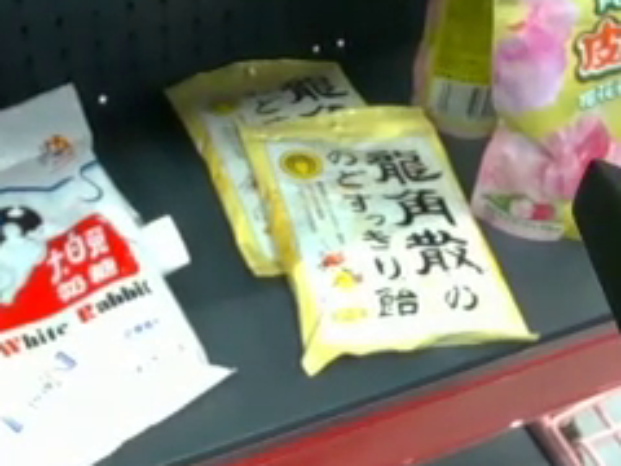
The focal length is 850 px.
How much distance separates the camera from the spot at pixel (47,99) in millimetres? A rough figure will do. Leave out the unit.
507

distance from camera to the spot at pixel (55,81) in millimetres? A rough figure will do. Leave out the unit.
571

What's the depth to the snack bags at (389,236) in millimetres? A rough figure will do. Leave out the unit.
515

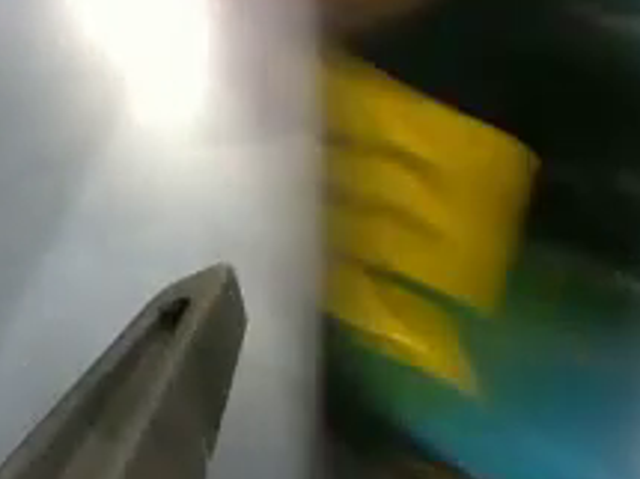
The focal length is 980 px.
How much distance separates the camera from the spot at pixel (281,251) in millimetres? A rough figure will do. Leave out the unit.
261

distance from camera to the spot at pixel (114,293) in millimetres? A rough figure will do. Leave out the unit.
256

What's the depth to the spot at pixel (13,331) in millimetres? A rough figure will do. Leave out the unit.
250

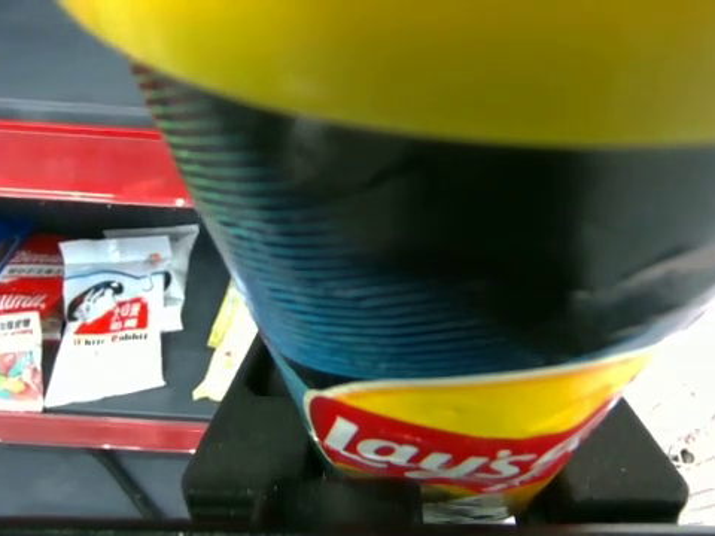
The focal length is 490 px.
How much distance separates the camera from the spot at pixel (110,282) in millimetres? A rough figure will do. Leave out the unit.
644

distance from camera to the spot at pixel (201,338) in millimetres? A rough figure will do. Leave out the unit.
646

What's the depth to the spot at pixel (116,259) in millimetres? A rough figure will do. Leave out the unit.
663

